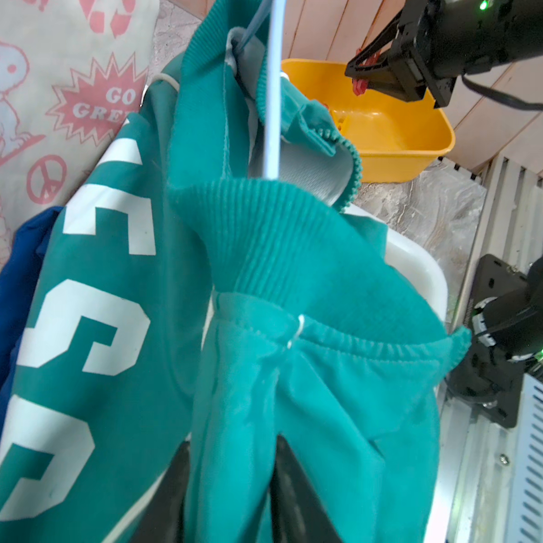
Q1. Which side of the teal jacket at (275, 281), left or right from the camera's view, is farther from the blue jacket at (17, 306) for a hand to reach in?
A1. right

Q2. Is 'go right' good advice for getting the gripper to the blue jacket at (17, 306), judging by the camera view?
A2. no

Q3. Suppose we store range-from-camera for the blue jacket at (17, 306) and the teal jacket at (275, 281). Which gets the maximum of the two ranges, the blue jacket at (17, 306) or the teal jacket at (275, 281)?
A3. the blue jacket

